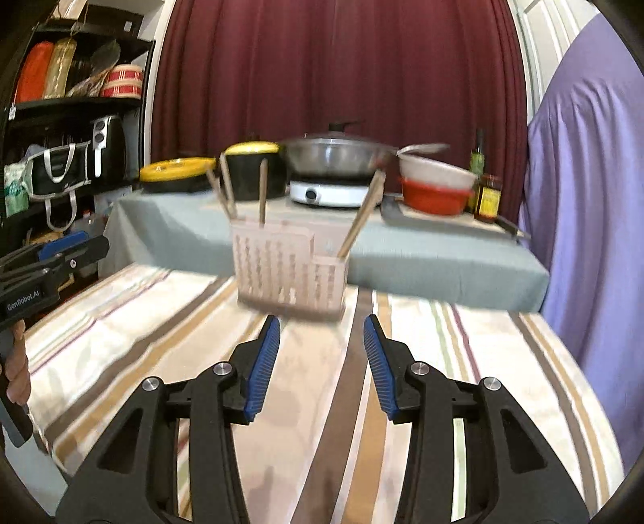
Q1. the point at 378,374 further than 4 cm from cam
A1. Yes

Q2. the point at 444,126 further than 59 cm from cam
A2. Yes

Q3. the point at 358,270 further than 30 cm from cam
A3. Yes

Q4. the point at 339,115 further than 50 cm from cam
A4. Yes

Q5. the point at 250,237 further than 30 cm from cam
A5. Yes

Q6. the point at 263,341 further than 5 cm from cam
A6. Yes

